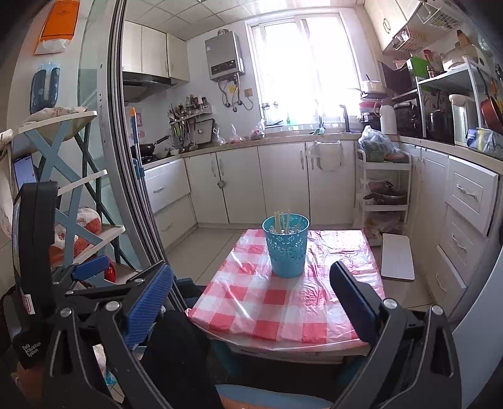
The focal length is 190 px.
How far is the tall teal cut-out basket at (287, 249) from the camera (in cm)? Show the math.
Physical span ~ 10.7 cm
Edge pixels: (268, 248), (306, 243)
Span in the image = sqrt((306 - 268)**2 + (248 - 243)**2) = 38 px
Distance from the camera = focal length * physical span / span in the image = 190 * 10.7 / 38 = 53.5 cm
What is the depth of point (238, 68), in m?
1.534
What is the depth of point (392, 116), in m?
1.030
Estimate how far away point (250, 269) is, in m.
0.608
